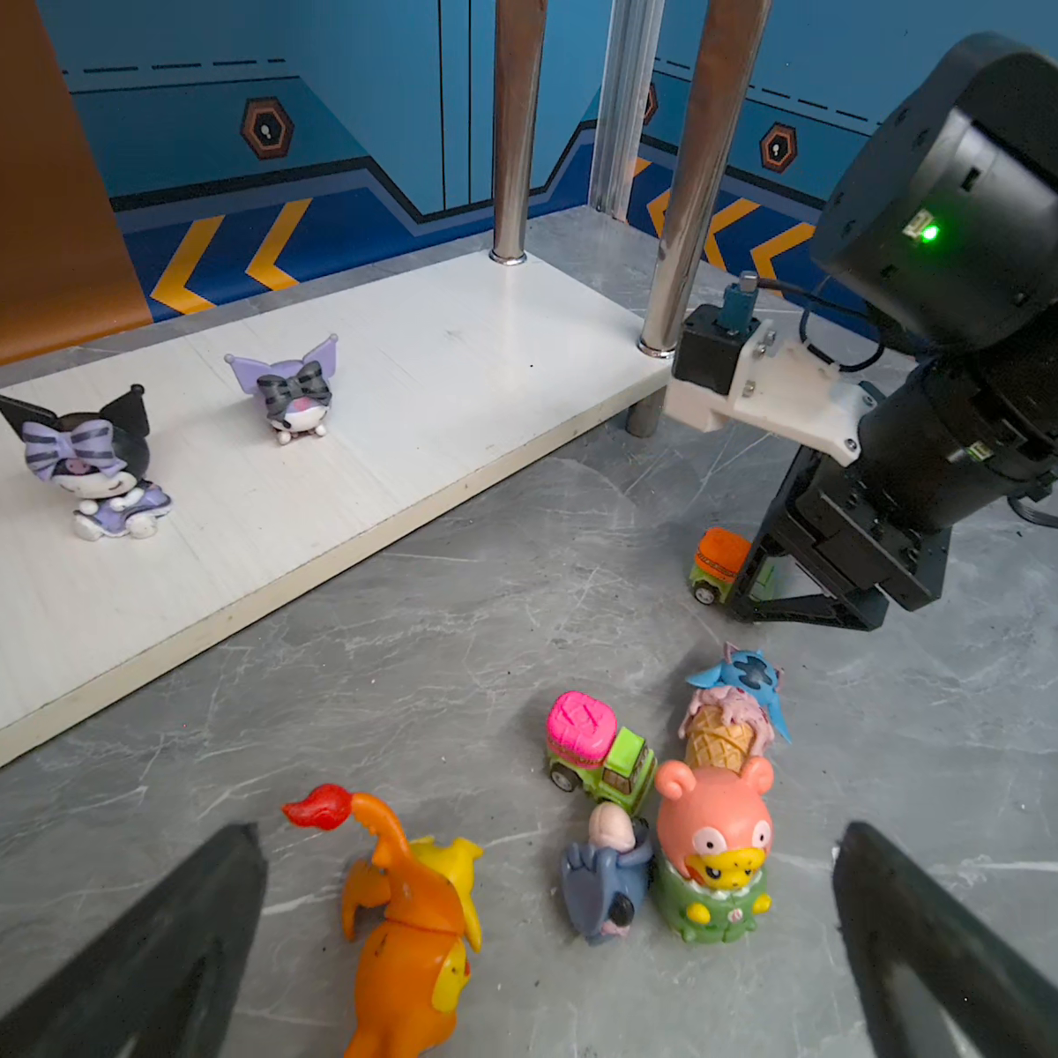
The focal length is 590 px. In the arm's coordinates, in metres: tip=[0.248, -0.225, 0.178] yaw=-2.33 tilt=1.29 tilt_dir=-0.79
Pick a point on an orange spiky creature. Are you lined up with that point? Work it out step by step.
Orange spiky creature: pixel (413, 924)
Going straight down, the gripper lands at: (492, 1045)
Error right in the picture ≈ -0.030 m
Error up in the picture ≈ 0.024 m
Picture right, in the arm's axes = (cos(yaw), sin(yaw)) = (cos(-2.33), sin(-2.33)) = (-0.688, -0.725)
Picture up, in the arm's axes = (-sin(yaw), cos(yaw)) = (0.725, -0.688)
Move = error right × picture right + error up × picture up = -0.030 × (-0.688, -0.725) + 0.024 × (0.725, -0.688) = (0.038, 0.005) m
Goal = tip + move = (0.248, -0.225) + (0.038, 0.005) = (0.286, -0.220) m
Length of the move = √(0.038² + 0.005²) = 0.038 m
Lined up (within 0.02 m)? 0.038 ≥ 0.02, so no
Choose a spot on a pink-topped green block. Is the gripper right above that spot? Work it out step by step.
Pink-topped green block: pixel (594, 746)
Going straight down, the gripper lands at: (492, 1045)
Error right in the picture ≈ 0.035 m
Error up in the picture ≈ 0.087 m
Picture right, in the arm's axes = (cos(yaw), sin(yaw)) = (cos(-2.33), sin(-2.33)) = (-0.688, -0.725)
Picture up, in the arm's axes = (-sin(yaw), cos(yaw)) = (0.725, -0.688)
Move = error right × picture right + error up × picture up = 0.035 × (-0.688, -0.725) + 0.087 × (0.725, -0.688) = (0.039, -0.085) m
Goal = tip + move = (0.248, -0.225) + (0.039, -0.085) = (0.287, -0.310) m
Length of the move = √(0.039² + (-0.085)²) = 0.094 m
Lined up (within 0.02 m)? 0.094 ≥ 0.02, so no
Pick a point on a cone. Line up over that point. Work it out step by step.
Cone: pixel (731, 706)
Going straight down, the gripper lands at: (492, 1045)
Error right in the picture ≈ 0.098 m
Error up in the picture ≈ 0.105 m
Picture right, in the arm's axes = (cos(yaw), sin(yaw)) = (cos(-2.33), sin(-2.33)) = (-0.688, -0.725)
Picture up, in the arm's axes = (-sin(yaw), cos(yaw)) = (0.725, -0.688)
Move = error right × picture right + error up × picture up = 0.098 × (-0.688, -0.725) + 0.105 × (0.725, -0.688) = (0.009, -0.143) m
Goal = tip + move = (0.248, -0.225) + (0.009, -0.143) = (0.257, -0.368) m
Length of the move = √(0.009² + (-0.143)²) = 0.143 m
Lined up to begin with (within 0.02 m)? 0.143 ≥ 0.02, so no
